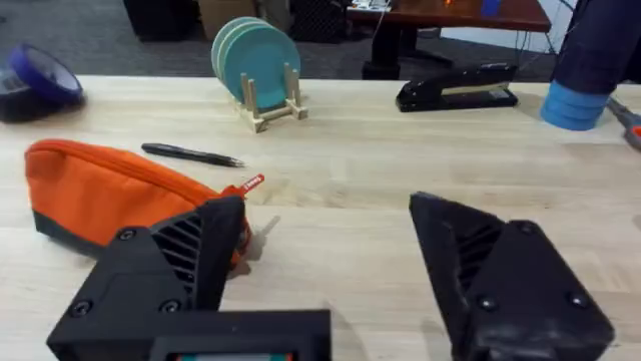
Before the grasp: does the black stapler fit within a 20 mm grip aperture?
A. No
B. Yes
A
